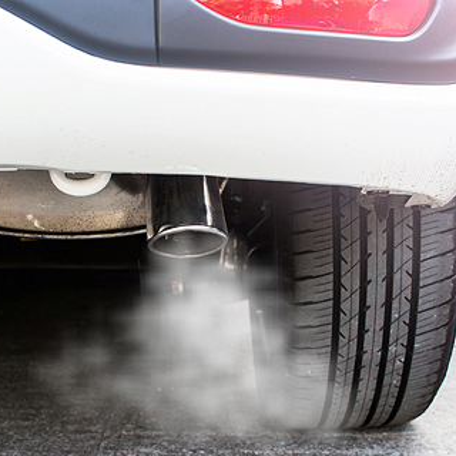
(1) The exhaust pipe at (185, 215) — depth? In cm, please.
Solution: Roughly 67.2 cm from the viewpoint.
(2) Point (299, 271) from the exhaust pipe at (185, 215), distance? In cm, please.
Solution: About 17.6 cm, straight-line.
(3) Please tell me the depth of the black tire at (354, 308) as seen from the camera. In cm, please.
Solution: Somewhere near 78.6 cm.
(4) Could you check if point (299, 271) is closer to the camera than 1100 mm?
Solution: Yes
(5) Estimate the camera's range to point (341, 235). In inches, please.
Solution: I'd estimate 30.0 in.
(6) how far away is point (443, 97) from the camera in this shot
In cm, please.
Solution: The depth is 57.5 cm.
